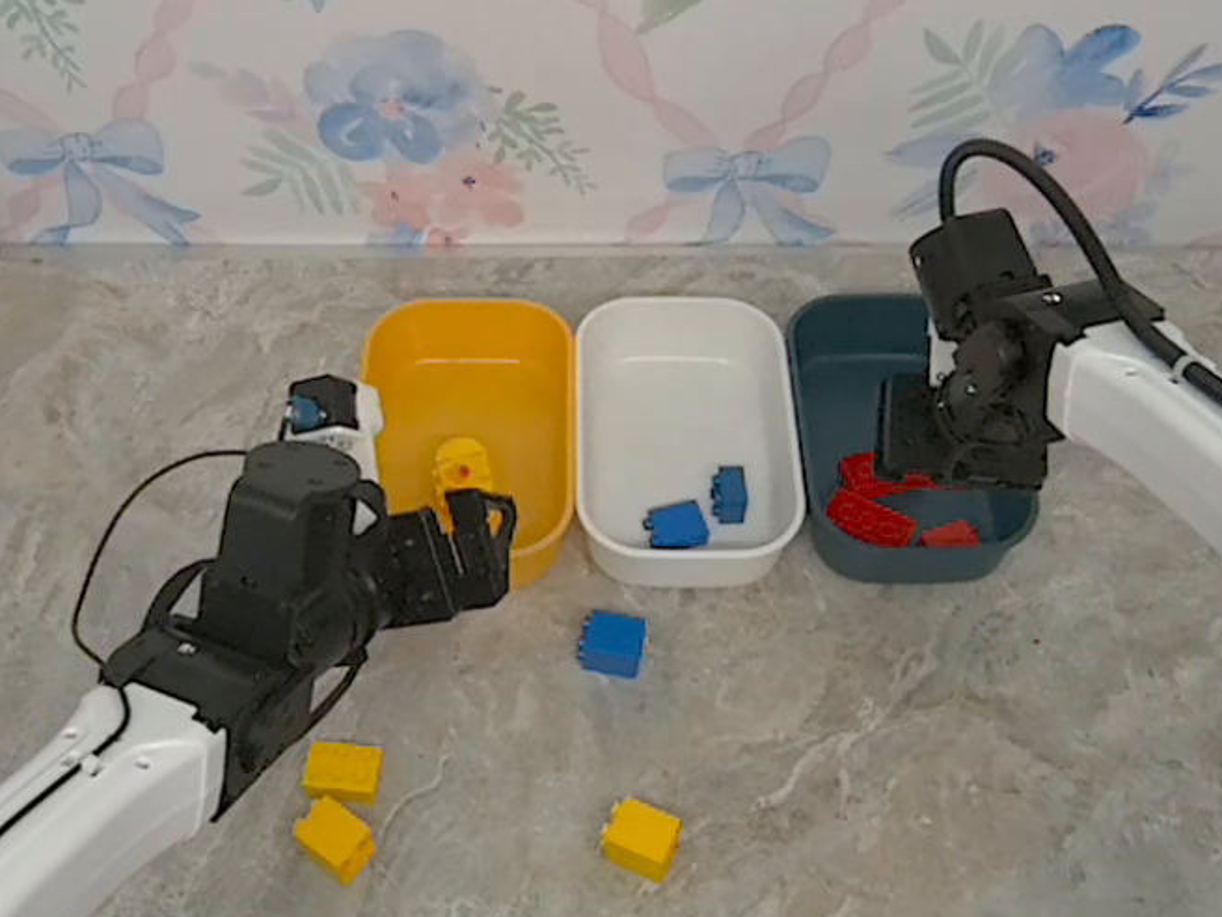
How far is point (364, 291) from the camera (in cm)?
120.8
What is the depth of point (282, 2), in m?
1.074
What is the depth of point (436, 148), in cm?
118.1
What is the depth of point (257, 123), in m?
1.164
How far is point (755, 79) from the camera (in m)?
1.129
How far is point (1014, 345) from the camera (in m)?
0.728
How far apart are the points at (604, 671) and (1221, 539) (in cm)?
46.2
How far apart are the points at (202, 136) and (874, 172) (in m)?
0.577
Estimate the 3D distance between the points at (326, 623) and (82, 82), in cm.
62.8
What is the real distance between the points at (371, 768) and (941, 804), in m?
0.377
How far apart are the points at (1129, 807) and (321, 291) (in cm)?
74.5
